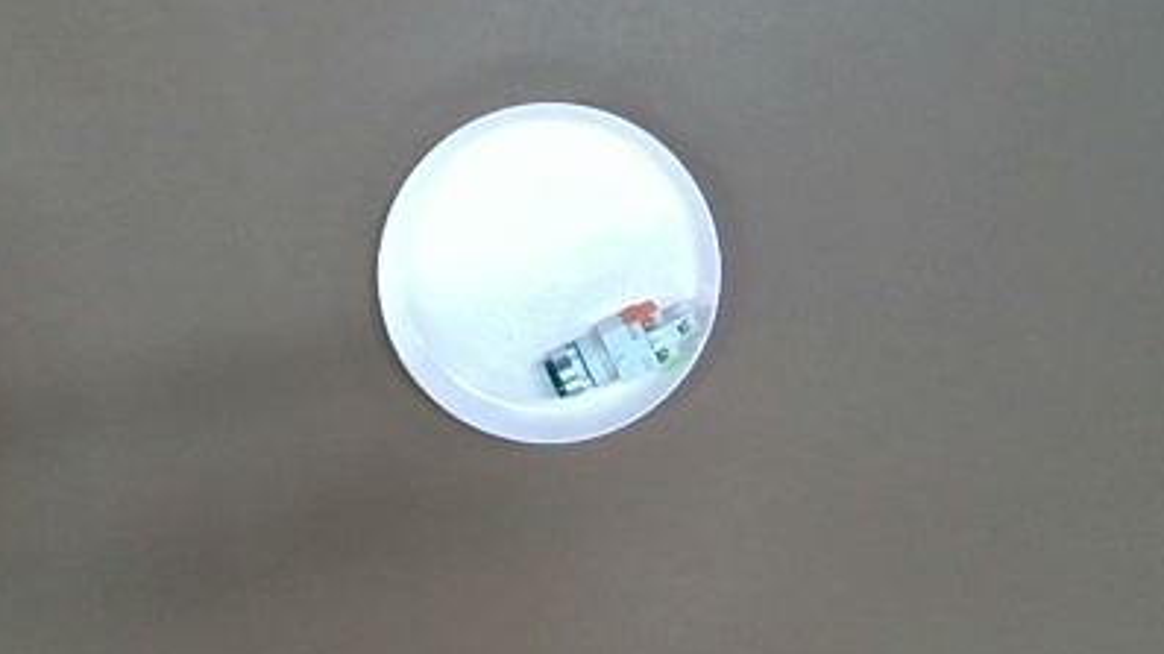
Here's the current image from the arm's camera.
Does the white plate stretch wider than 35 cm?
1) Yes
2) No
2
